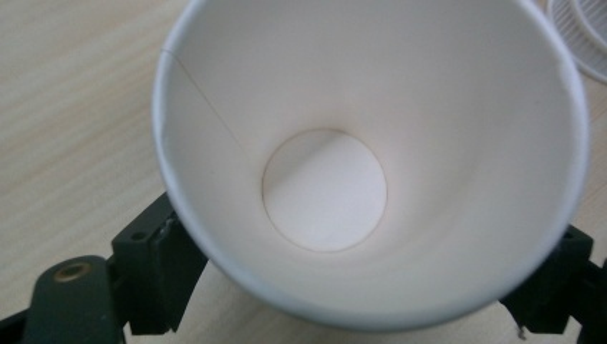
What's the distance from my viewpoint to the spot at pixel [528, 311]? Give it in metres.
0.068 metres or so.

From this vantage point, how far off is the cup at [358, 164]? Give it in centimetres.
Roughly 14.7 centimetres.

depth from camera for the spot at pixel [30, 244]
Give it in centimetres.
13.1 centimetres from the camera.

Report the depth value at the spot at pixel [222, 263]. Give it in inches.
It's roughly 1.9 inches from the lens.

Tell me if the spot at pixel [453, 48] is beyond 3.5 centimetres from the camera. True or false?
True

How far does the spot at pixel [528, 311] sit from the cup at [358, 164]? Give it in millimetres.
About 89 millimetres, straight-line.

